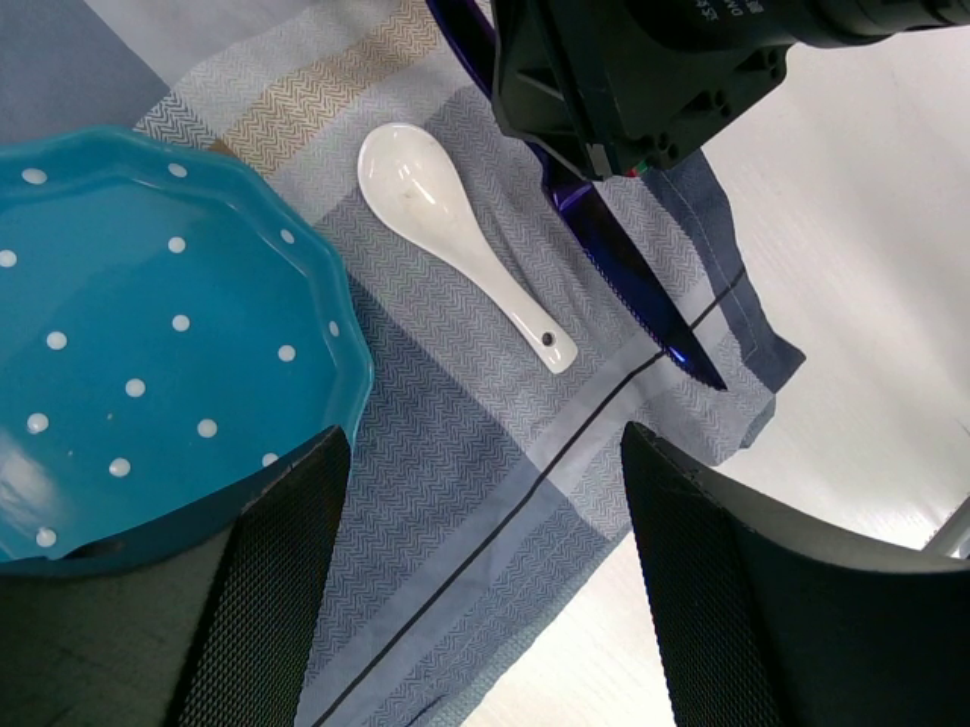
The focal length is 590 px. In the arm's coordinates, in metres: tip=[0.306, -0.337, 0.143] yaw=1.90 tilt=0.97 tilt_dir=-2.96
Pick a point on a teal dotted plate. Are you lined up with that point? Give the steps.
Teal dotted plate: at (184, 344)
Where the gripper would land if it went straight down: (435, 426)
Error right in the image ≈ -0.102 m
Error up in the image ≈ 0.034 m
Image right, in the arm's axes = (cos(yaw), sin(yaw)) = (cos(1.90), sin(1.90)) = (-0.323, 0.946)
Image up, in the arm's axes = (-sin(yaw), cos(yaw)) = (-0.946, -0.323)
Move = error right * image right + error up * image up = -0.102 * (-0.323, 0.946) + 0.034 * (-0.946, -0.323) = (0.001, -0.107) m
New position = tip + move = (0.306, -0.337) + (0.001, -0.107) = (0.307, -0.444) m
Distance to move = sqrt(0.001^2 + (-0.107)^2) = 0.107 m
Lined up (within 0.02 m)? 0.107 >= 0.02, so no
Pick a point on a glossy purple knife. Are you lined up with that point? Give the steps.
Glossy purple knife: at (470, 34)
Where the gripper would land if it went straight down: (435, 426)
Error right in the image ≈ 0.007 m
Error up in the image ≈ 0.144 m
Image right, in the arm's axes = (cos(yaw), sin(yaw)) = (cos(1.90), sin(1.90)) = (-0.323, 0.946)
Image up, in the arm's axes = (-sin(yaw), cos(yaw)) = (-0.946, -0.323)
Move = error right * image right + error up * image up = 0.007 * (-0.323, 0.946) + 0.144 * (-0.946, -0.323) = (-0.138, -0.040) m
New position = tip + move = (0.306, -0.337) + (-0.138, -0.040) = (0.168, -0.377) m
Distance to move = sqrt((-0.138)^2 + (-0.040)^2) = 0.144 m
Lined up (within 0.02 m)? 0.144 >= 0.02, so no
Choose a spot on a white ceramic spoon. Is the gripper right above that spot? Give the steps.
White ceramic spoon: at (413, 188)
Where the gripper would land if it went straight down: (435, 426)
Error right in the image ≈ -0.010 m
Error up in the image ≈ 0.104 m
Image right, in the arm's axes = (cos(yaw), sin(yaw)) = (cos(1.90), sin(1.90)) = (-0.323, 0.946)
Image up, in the arm's axes = (-sin(yaw), cos(yaw)) = (-0.946, -0.323)
Move = error right * image right + error up * image up = -0.010 * (-0.323, 0.946) + 0.104 * (-0.946, -0.323) = (-0.095, -0.043) m
New position = tip + move = (0.306, -0.337) + (-0.095, -0.043) = (0.211, -0.380) m
Distance to move = sqrt((-0.095)^2 + (-0.043)^2) = 0.104 m
Lined up (within 0.02 m)? 0.104 >= 0.02, so no
